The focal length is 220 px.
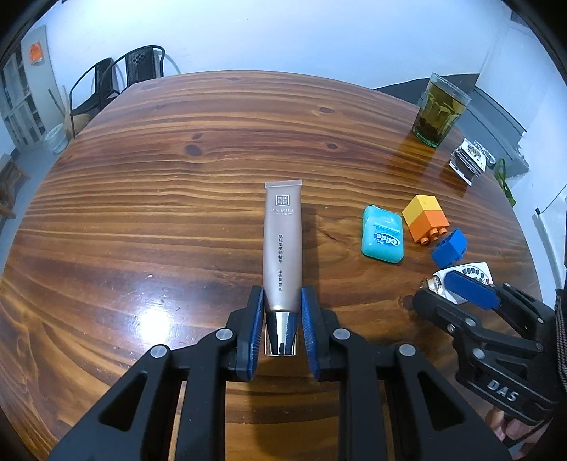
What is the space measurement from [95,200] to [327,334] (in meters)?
0.269

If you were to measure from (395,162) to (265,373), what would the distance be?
0.966ft

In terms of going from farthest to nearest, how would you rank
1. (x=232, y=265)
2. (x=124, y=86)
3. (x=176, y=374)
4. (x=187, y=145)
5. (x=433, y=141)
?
(x=124, y=86) → (x=433, y=141) → (x=187, y=145) → (x=232, y=265) → (x=176, y=374)

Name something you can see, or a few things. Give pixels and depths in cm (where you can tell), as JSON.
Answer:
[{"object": "wooden table", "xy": [176, 213], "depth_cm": 18.5}, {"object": "beige cosmetic tube", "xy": [283, 241], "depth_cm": 13.5}, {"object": "remote", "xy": [474, 273]}]

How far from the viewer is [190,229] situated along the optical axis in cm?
17.7

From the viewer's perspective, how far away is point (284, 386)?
4.83 inches

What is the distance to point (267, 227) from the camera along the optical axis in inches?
5.64

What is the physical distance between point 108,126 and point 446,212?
1.865 ft

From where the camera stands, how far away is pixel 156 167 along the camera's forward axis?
0.214 meters

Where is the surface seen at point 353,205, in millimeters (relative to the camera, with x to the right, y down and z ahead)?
(75, -32, 209)

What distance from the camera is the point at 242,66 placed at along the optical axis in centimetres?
128.5

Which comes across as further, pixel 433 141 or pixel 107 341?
pixel 433 141

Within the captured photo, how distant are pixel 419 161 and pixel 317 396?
0.340m

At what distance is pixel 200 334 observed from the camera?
135mm

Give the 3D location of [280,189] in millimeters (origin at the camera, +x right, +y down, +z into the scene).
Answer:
(1, -36, 162)

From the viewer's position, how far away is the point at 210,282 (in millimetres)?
156

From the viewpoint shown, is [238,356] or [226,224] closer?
[238,356]

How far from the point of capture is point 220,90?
1.082ft
